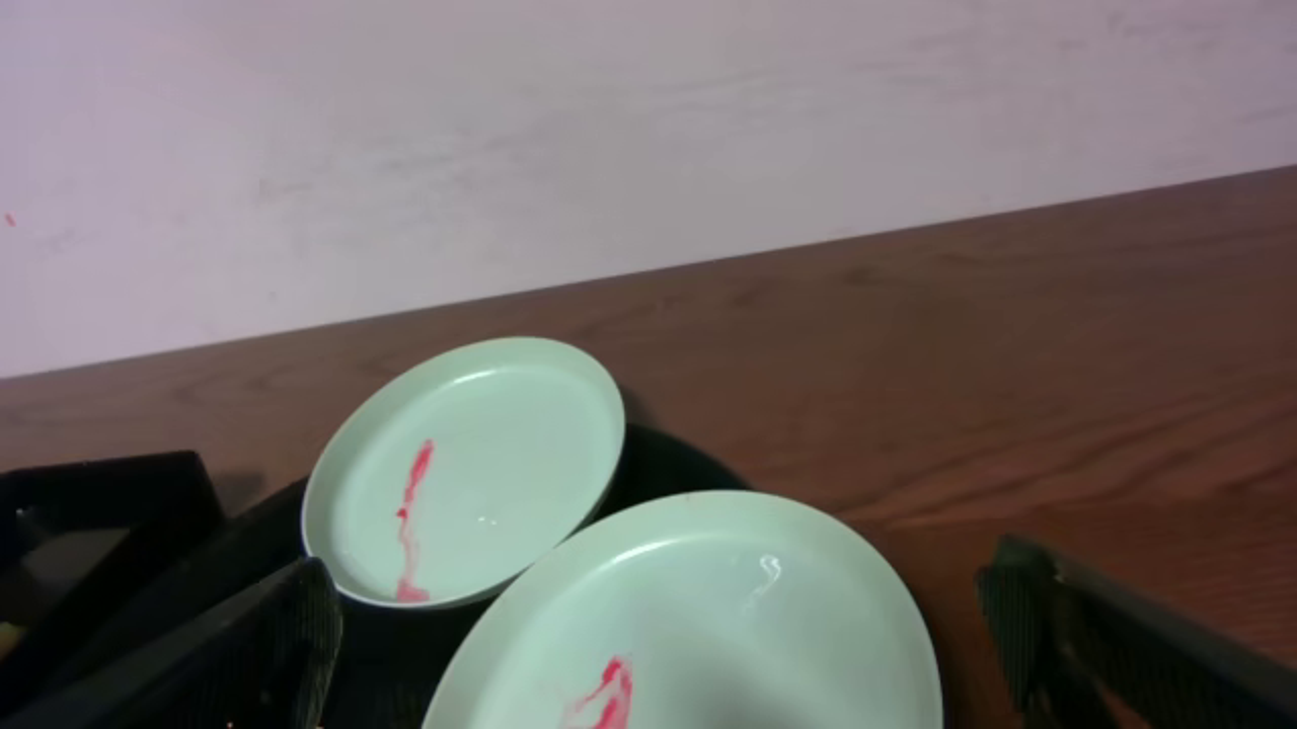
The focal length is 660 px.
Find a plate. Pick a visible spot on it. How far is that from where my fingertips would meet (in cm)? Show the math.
Where the fingertips would meet: at (641, 603), depth ≈ 9.5 cm
Plate: at (718, 614), depth ≈ 27.2 cm
Forward = object depth - fingertip depth = 27.2 - 9.5 = 17.7 cm
Right of the fingertips ≈ 3.2 cm
Down from the fingertips ≈ 7.0 cm
Total distance = √(forward² + right² + down²) = √(17.7² + 3.2² + 7.0²) = 19.3 cm
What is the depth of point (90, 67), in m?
0.541
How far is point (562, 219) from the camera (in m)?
0.588
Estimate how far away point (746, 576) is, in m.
0.279
